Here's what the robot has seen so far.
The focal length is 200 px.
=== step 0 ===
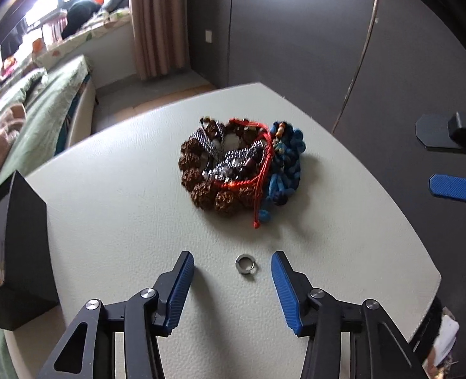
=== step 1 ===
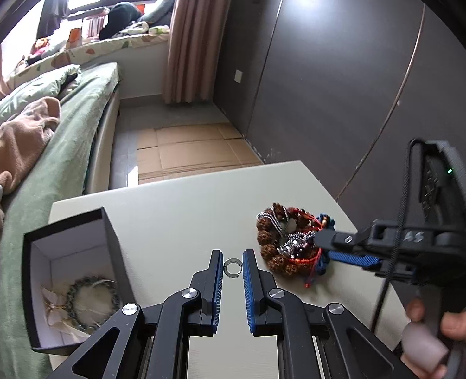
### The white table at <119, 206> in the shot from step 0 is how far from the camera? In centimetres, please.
14.2

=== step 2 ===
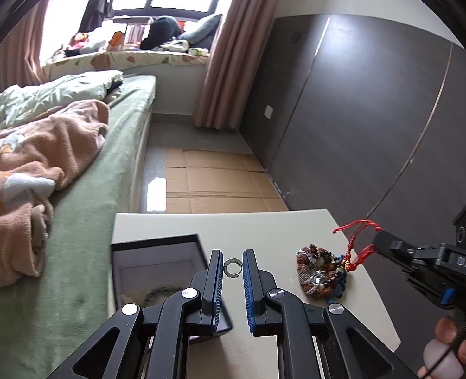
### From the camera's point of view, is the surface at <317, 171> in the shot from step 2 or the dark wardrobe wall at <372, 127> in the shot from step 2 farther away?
surface at <317, 171> in the shot from step 2

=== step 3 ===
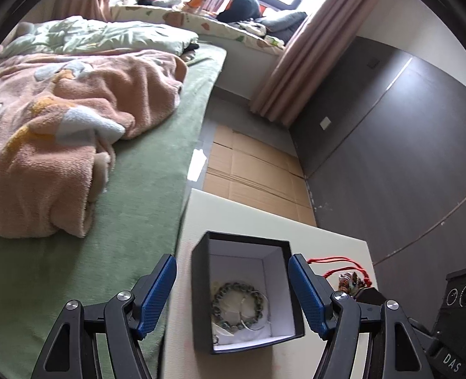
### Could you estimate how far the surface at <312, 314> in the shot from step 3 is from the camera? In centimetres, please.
7.2

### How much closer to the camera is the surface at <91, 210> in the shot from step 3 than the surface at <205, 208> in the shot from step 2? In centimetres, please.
76.2

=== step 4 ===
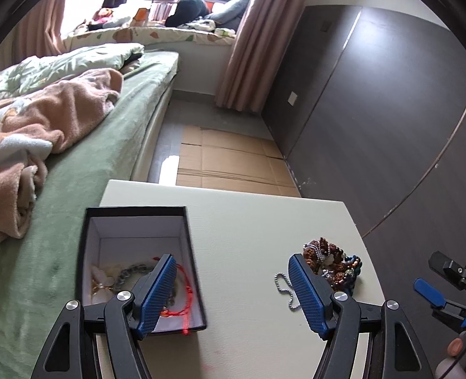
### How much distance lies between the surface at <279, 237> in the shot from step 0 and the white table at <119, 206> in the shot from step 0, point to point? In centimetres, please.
13.0

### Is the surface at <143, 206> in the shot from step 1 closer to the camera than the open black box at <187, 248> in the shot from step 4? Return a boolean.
false

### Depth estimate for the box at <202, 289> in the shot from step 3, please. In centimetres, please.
15.9

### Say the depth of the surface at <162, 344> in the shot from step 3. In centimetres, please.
14.3

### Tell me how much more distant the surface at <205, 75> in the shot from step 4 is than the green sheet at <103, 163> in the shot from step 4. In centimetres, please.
115.2

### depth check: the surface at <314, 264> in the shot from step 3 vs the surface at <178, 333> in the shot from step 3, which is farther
surface at <314, 264> in the shot from step 3

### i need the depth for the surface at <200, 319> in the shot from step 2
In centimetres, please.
6.4

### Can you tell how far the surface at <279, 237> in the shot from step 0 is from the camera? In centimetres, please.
13.2

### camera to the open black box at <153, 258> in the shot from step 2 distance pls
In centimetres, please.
21.4

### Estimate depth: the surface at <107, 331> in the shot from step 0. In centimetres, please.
5.5

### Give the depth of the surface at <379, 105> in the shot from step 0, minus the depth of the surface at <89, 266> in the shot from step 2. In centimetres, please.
18.1

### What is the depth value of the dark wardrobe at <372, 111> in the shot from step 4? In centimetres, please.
60.9

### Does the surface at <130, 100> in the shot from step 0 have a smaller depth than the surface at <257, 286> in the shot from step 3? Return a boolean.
false

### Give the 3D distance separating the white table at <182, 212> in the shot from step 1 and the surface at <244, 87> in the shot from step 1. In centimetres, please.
115.6

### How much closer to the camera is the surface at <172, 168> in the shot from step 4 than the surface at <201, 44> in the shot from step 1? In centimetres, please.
21.5

